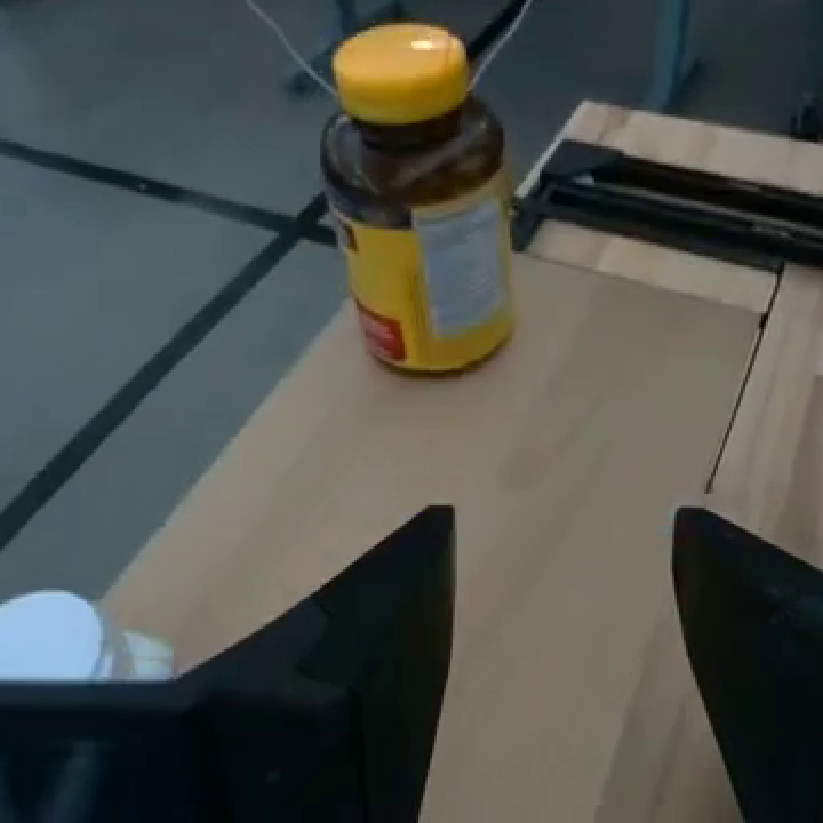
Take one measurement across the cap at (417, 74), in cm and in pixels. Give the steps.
Actual span ≈ 4.5 cm
Endpoints: (334, 74), (467, 74)
Span in the image = 467 - 334 = 133 px
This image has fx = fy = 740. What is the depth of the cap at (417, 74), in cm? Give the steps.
Depth = focal length × actual span / span in the image = 740 × 4.5 / 133 = 25.0 cm
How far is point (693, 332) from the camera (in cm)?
35.4
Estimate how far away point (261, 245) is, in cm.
194.3
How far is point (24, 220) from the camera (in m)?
2.043
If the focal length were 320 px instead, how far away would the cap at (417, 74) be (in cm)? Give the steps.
Depth = focal length × actual span / span in the image = 320 × 4.5 / 133 = 10.8 cm
